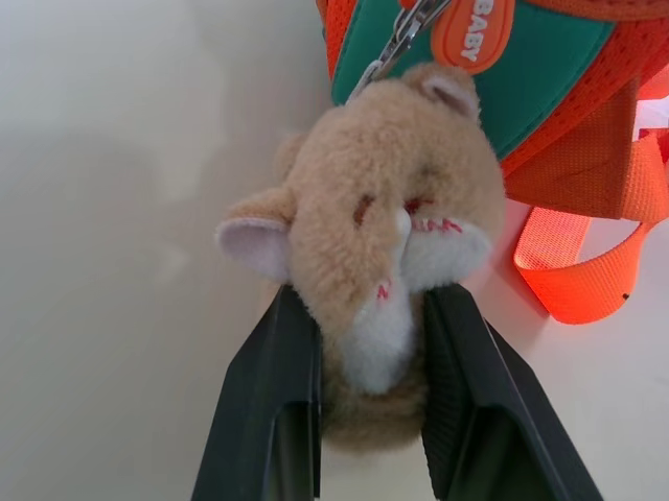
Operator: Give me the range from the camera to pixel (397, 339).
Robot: 0.070 m from the camera.
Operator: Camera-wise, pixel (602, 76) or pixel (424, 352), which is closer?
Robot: Pretty sure it's pixel (424, 352).
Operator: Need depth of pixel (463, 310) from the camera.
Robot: Looks like 0.072 m.
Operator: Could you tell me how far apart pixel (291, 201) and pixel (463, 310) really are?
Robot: About 0.036 m apart.
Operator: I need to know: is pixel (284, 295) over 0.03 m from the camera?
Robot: Yes.
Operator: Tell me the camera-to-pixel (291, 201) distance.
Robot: About 0.074 m.
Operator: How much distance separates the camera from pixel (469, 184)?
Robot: The camera is 0.076 m from pixel (469, 184).
